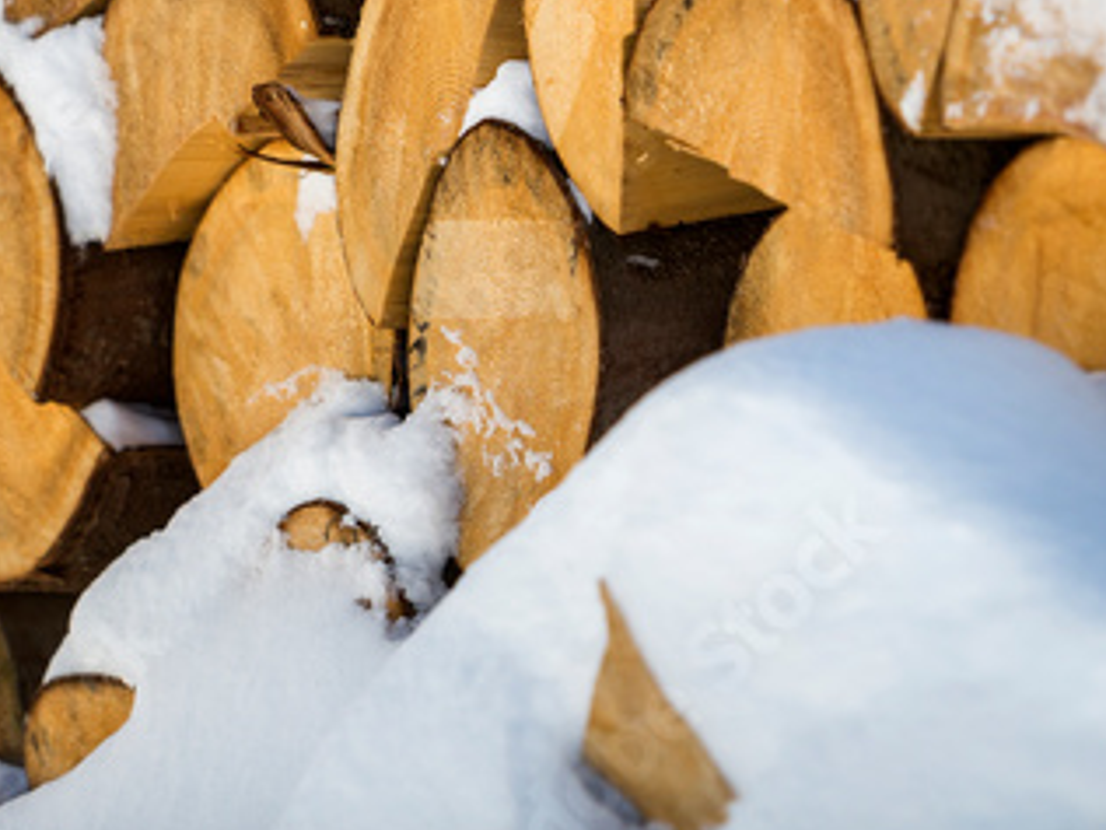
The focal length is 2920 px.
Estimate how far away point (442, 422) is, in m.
1.334
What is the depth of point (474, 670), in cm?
100.1
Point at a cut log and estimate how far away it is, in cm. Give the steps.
Location: (547, 320)
Edges: (460, 562), (589, 222)
Span in the image = √((589 − 460)² + (562 − 222)²) = 364 px
Physical span ≈ 16.0 cm
Depth = focal length × physical span ÷ span in the image = 2920 × 16.0 ÷ 364 = 128.4 cm
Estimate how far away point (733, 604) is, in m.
0.952
